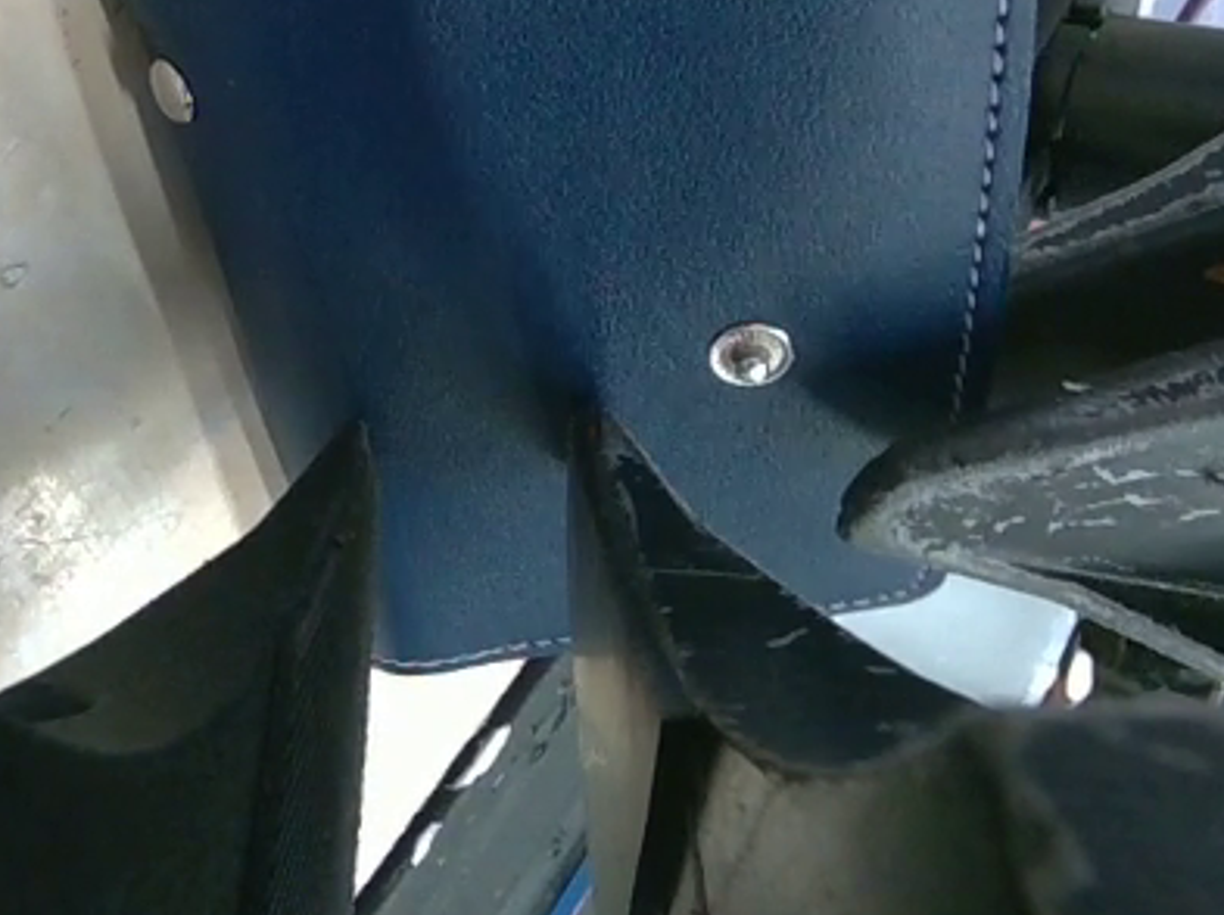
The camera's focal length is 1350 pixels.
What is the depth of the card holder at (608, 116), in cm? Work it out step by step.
Actual size ≈ 8.2 cm
Edge pixels: (230, 297), (1029, 35)
Size in the image = √((1029 − 230)² + (297 − 35)²) = 841 px
Distance from the camera = focal length × actual size / size in the image = 1350 × 8.2 / 841 = 13.2 cm
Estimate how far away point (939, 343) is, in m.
0.140
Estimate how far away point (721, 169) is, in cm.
12.8
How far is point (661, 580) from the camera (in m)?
0.096
